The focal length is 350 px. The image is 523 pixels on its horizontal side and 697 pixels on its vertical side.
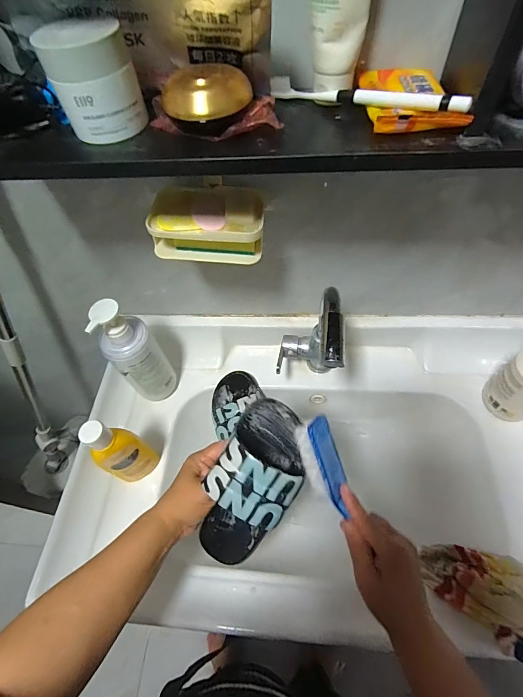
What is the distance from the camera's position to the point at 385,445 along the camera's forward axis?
682mm

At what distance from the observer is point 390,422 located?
2.230ft

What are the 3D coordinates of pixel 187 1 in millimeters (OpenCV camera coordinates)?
(-60, -282, 282)

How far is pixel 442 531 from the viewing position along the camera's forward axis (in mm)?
592

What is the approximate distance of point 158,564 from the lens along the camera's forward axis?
0.401m

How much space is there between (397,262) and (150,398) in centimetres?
49.3

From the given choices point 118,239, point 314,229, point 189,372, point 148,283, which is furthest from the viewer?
point 189,372

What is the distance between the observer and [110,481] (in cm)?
59.9

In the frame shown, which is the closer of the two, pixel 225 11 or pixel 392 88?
pixel 225 11

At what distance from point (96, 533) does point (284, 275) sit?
0.512 meters

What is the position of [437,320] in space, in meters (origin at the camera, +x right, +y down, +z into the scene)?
(0.326, -0.053, 0.652)

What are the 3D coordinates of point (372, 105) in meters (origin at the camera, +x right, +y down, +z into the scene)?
(0.096, -0.210, 0.301)

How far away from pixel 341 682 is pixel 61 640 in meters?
0.983

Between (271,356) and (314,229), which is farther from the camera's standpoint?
(271,356)

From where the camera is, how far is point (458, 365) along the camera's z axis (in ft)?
2.147

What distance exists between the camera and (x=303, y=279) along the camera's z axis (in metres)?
0.584

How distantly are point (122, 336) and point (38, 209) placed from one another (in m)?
0.217

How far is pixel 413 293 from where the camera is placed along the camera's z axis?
63.5 cm

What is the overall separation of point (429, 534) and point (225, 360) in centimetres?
47.1

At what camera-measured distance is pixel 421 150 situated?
285 mm

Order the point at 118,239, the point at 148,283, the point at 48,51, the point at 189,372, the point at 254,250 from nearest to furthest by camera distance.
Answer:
1. the point at 48,51
2. the point at 254,250
3. the point at 118,239
4. the point at 148,283
5. the point at 189,372

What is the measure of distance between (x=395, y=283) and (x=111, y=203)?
1.555ft

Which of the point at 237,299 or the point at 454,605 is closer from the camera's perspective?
the point at 454,605
